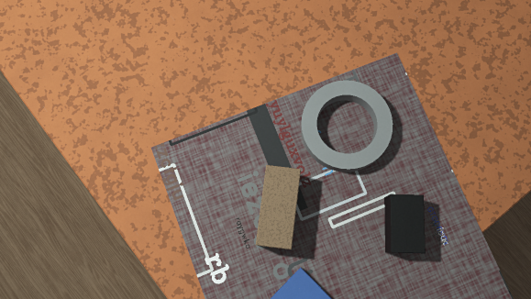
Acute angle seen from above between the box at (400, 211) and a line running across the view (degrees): 88
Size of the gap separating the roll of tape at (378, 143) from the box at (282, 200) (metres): 0.027
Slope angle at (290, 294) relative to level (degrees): 0
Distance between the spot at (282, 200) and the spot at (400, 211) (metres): 0.139
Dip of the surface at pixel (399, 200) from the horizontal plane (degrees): 0
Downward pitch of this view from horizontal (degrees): 78
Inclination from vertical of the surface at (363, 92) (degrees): 90
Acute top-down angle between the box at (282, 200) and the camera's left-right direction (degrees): 83
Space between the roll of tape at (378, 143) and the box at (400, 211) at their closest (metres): 0.044
